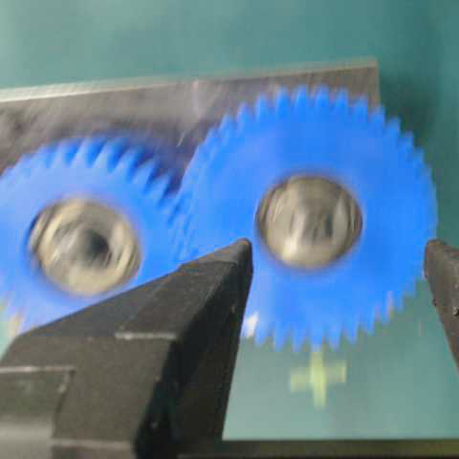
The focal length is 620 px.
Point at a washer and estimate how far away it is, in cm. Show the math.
Pixel: (308, 220)
Edges: (256, 222), (361, 222)
Size in the image = 361 - 256 = 105 px
Actual size ≈ 3.2 cm
Distance = focal length × actual size / size in the image = 620 × 3.2 / 105 = 18.9 cm
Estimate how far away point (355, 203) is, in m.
0.190
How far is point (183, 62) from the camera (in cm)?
23.6
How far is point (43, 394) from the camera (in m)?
0.074
